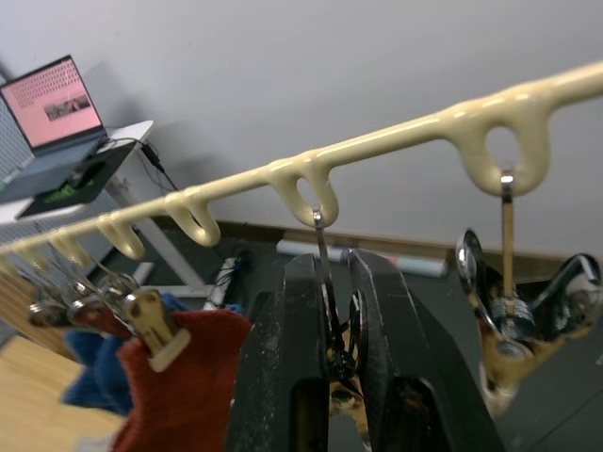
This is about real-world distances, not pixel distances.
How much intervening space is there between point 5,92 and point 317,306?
4.547ft

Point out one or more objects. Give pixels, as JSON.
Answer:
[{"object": "free metal clip", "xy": [508, 321]}]

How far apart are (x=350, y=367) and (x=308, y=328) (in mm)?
20

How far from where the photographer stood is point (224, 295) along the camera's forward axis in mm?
1168

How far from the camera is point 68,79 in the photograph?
3.283ft

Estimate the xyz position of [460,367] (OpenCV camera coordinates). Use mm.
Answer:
(28, 25, 64)

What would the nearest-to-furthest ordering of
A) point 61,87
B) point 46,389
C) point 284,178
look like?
point 284,178
point 46,389
point 61,87

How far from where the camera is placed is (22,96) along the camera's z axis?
1050 mm

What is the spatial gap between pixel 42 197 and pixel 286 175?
1030mm

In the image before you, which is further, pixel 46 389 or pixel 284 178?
pixel 46 389

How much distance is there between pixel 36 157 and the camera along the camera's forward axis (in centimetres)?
111.5

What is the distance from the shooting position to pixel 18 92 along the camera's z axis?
1048mm

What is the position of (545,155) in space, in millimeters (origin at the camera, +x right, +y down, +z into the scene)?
(58, -16, 87)

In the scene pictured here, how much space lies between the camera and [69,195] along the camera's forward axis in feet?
2.855

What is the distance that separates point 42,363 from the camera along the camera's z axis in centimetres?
42.5

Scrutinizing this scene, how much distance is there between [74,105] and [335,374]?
123.0 cm

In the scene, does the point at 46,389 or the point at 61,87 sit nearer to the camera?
the point at 46,389

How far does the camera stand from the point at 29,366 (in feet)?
1.409
